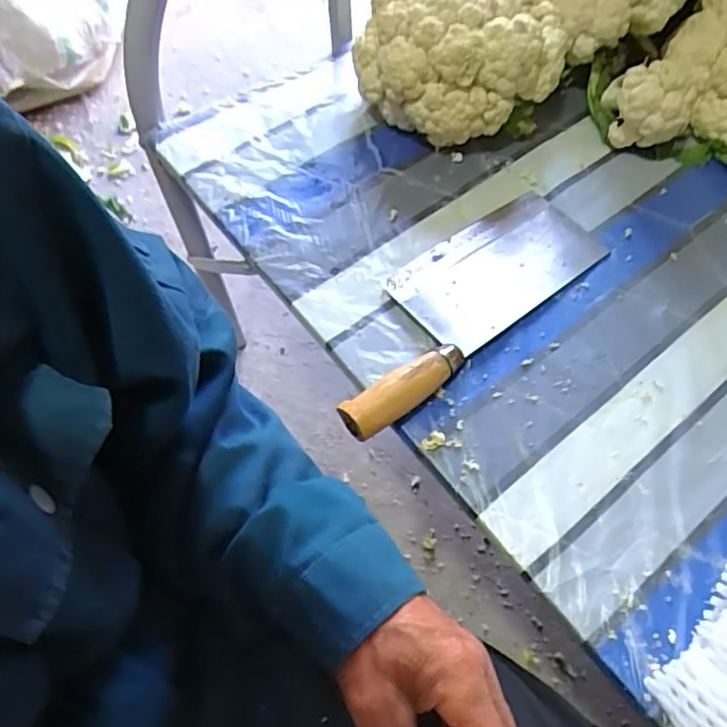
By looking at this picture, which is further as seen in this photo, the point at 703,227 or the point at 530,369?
the point at 703,227

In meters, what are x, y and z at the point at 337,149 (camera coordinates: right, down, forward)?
(-0.023, -0.201, 0.587)

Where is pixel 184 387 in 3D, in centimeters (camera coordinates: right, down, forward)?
(-8.1, 1.2, 28.7)

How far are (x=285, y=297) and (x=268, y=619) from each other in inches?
10.25

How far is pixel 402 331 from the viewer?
487mm

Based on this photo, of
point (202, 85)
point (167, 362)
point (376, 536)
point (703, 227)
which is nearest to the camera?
point (167, 362)

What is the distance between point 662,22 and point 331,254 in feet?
1.257

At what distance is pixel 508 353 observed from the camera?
47.7 centimetres

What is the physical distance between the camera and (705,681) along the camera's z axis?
1.086ft

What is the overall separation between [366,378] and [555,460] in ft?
0.506

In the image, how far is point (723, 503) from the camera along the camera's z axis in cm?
40.6

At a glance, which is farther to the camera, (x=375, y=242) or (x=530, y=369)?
(x=375, y=242)

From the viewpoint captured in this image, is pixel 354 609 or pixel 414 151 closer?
pixel 354 609

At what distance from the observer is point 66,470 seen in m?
0.246

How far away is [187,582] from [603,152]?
20.36 inches

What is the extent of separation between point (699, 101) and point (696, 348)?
0.253m

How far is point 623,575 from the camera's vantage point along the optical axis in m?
0.390

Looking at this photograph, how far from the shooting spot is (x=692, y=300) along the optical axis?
493 mm

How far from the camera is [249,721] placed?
1.167 ft

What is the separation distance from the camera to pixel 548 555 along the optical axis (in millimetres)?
399

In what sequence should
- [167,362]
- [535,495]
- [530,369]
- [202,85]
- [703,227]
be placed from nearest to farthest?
[167,362] < [535,495] < [530,369] < [703,227] < [202,85]

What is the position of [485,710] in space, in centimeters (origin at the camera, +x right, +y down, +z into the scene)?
(5.6, 15.9, 26.9)

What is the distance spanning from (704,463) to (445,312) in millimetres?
223
